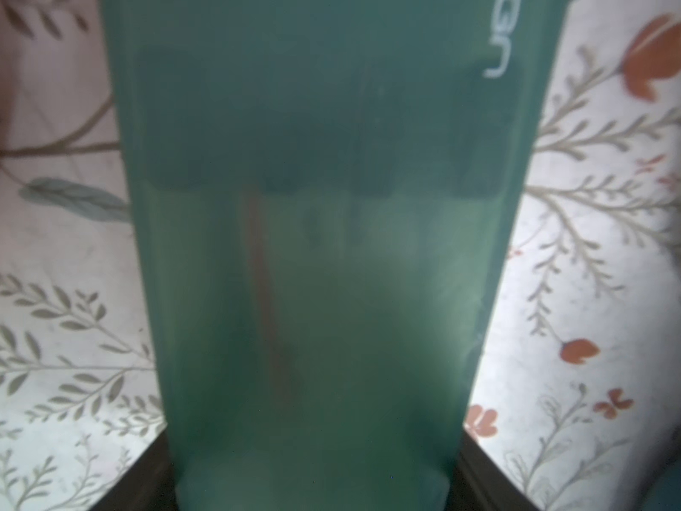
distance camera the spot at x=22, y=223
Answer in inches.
2.7 in
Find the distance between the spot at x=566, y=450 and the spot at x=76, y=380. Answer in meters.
0.170 m
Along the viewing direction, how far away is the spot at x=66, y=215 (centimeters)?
6.9 cm
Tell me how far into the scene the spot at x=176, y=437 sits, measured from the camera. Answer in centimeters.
6.3 cm
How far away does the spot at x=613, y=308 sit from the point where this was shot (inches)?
3.6 in
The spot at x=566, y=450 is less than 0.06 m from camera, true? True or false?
false
